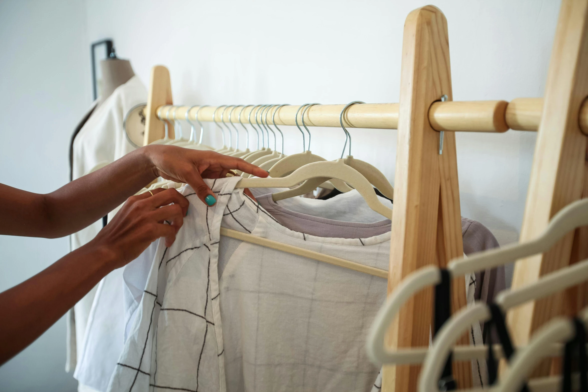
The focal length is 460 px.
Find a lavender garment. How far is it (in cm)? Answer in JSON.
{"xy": [375, 229], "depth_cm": 75.4}
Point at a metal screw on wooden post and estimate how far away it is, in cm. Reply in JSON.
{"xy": [442, 131], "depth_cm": 54.4}
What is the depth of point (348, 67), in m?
1.09
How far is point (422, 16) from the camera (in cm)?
52.5
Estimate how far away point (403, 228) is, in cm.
54.1
